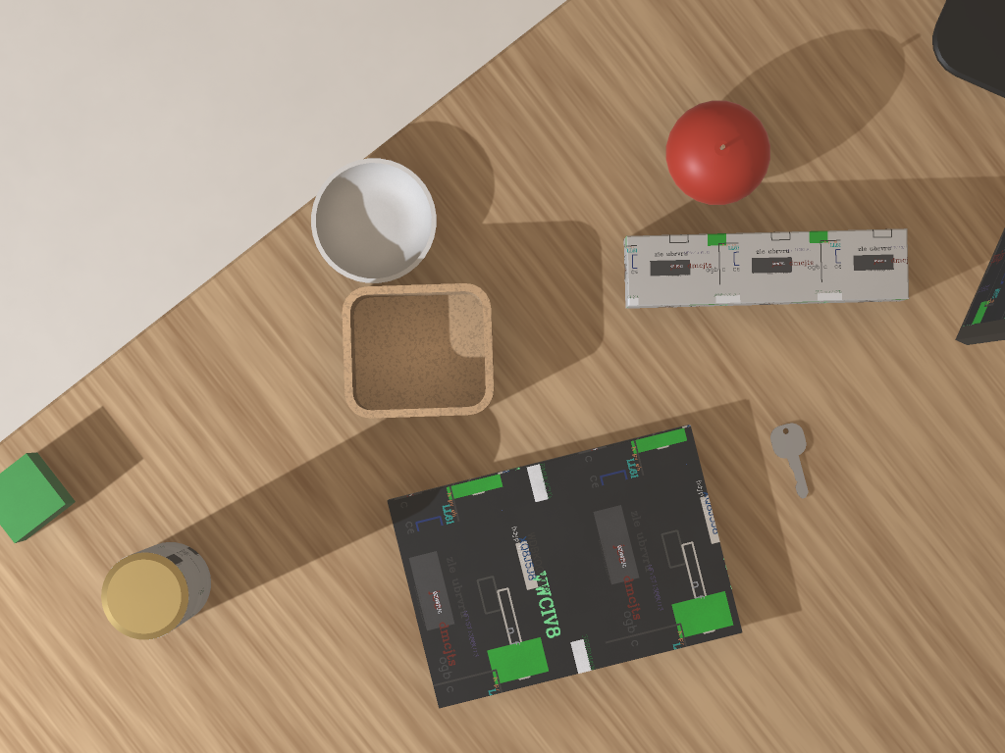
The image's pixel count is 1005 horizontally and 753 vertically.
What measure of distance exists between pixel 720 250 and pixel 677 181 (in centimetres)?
5.2

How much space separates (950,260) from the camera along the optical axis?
1.764 metres

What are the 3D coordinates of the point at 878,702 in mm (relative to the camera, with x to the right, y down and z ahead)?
(246, 213, 1760)

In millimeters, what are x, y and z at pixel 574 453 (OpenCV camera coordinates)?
(47, 50, 1747)

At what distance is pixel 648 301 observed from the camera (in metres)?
1.724

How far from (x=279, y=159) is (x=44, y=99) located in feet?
0.763

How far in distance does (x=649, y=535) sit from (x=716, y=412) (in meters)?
0.095

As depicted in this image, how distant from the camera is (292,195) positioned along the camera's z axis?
8.482 ft

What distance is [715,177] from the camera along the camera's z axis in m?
1.707

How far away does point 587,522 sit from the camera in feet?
5.703

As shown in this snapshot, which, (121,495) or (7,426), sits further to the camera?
(7,426)

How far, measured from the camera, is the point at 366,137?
258.6cm

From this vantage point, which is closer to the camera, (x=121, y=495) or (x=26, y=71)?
(x=121, y=495)

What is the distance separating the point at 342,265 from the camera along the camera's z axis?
1746mm

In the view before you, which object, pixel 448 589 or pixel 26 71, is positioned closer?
pixel 448 589

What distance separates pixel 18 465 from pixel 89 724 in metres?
0.180

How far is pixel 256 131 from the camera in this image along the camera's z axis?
2586mm

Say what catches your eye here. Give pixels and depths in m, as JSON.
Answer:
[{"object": "key", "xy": [791, 451], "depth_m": 1.759}, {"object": "box", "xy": [766, 268], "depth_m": 1.725}]
